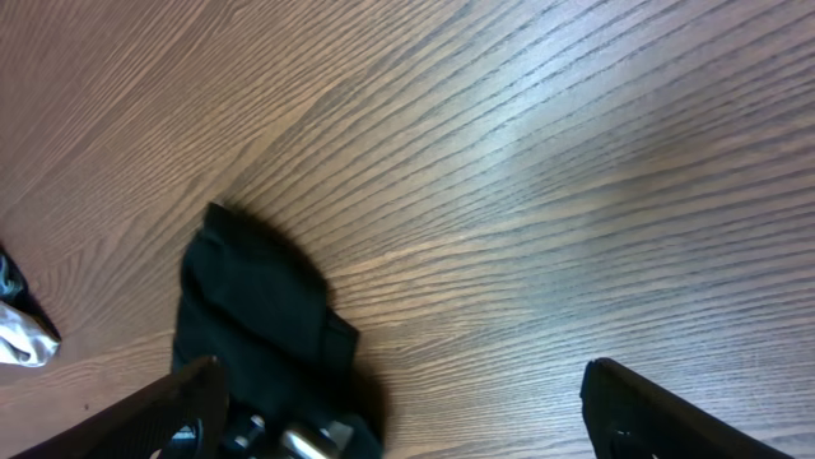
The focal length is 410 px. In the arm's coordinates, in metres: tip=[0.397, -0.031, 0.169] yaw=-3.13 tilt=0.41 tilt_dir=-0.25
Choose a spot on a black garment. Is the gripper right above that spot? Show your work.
Black garment: pixel (259, 320)
Spot straight below the gripper: (519, 199)
Error right in the picture ≈ -0.197 m
Error up in the picture ≈ -0.120 m
Picture right, in the arm's axes = (cos(yaw), sin(yaw)) = (cos(-3.13), sin(-3.13)) = (-1.000, -0.012)
Picture up, in the arm's axes = (-sin(yaw), cos(yaw)) = (0.012, -1.000)
Move = error right × picture right + error up × picture up = -0.197 × (-1.000, -0.012) + (-0.120) × (0.012, -1.000) = (0.196, 0.122) m
New position = tip + move = (0.397, -0.031) + (0.196, 0.122) = (0.593, 0.091) m
Length of the move = √(0.196² + 0.122²) = 0.231 m
Lined up (within 0.02 m)? 0.231 ≥ 0.02, so no
